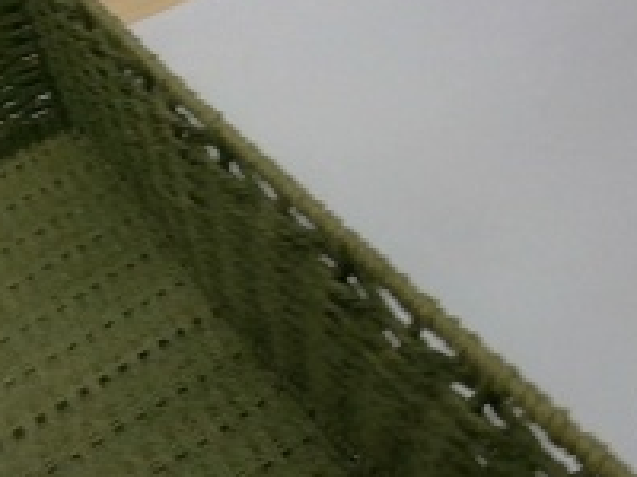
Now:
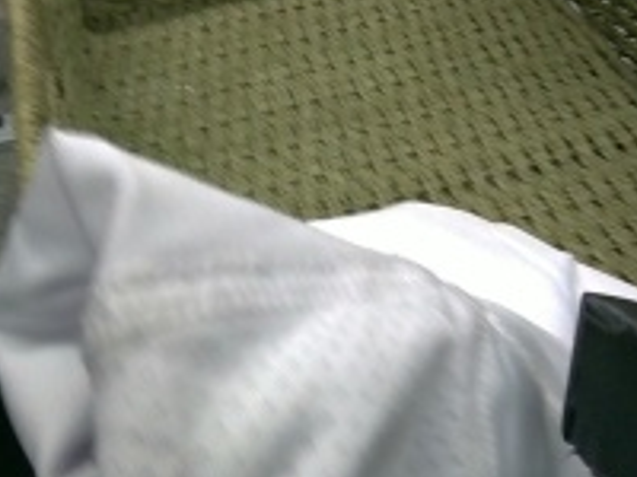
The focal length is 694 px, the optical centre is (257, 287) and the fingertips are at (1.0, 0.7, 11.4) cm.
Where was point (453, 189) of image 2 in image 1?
[4, 442]
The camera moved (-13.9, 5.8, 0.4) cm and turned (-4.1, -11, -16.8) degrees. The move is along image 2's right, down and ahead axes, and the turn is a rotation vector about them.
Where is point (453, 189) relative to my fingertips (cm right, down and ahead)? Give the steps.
Same point in image 1: (4, 442)
Lens distortion: small
Corrected for the turn = (4, 442) rotated by (4.1, 11, 16.8) degrees = (122, 329)
Shift in x = 122 - 453 = -331 px
Pixels from centre = 122 - 257 = -135 px
Depth = (focal length * move right - pixels from centre * move ahead) / shift = (694 * (-13.9) - (-135) * 0.4) / (-331) = (-9646.6 - (-54)) / (-331) = -9592.6 / (-331) = 29.0 cm
Right of the camera = (x - centre x) * depth / focal length = (453 - 257) * 29.0 / 694 = 8.2 cm
Down from the camera = (y - centre y) * depth / focal length = (189 - 287) * 29.0 / 694 = -4.1 cm
Offset = (right, down, depth) - fingertips = (8.2, -4.1, 29.0) - (1.0, 0.7, 11.4) = (7.2, -4.8, 17.6) cm
Would the fingertips close on that exact spot? no
